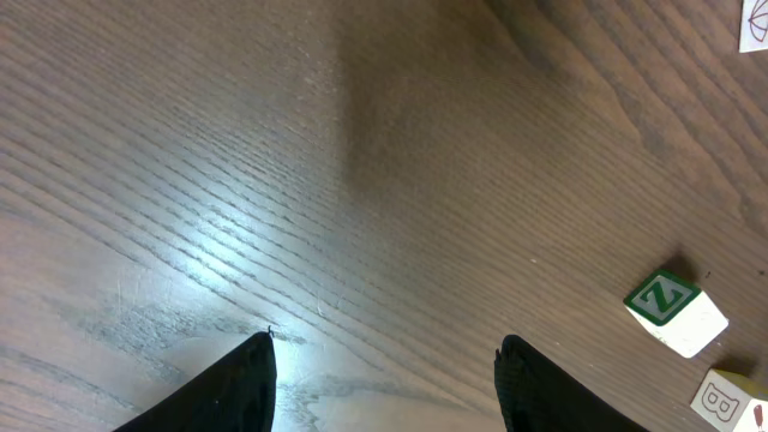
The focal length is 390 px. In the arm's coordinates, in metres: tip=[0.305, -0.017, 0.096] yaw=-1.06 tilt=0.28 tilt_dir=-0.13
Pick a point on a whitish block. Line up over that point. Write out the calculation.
Whitish block: at (667, 304)
Going straight down, the gripper lands at: (349, 234)
Error right in the picture ≈ 0.172 m
Error up in the picture ≈ -0.039 m
Picture right, in the arm's axes = (cos(yaw), sin(yaw)) = (cos(-1.06), sin(-1.06)) = (0.489, -0.872)
Picture up, in the arm's axes = (-sin(yaw), cos(yaw)) = (0.872, 0.489)
Move = error right × picture right + error up × picture up = 0.172 × (0.489, -0.872) + (-0.039) × (0.872, 0.489) = (0.050, -0.169) m
Goal = tip + move = (0.305, -0.017) + (0.050, -0.169) = (0.355, -0.186) m
Distance to move = √(0.050² + (-0.169)²) = 0.176 m
Lined up already (within 0.02 m)? 0.176 ≥ 0.02, so no
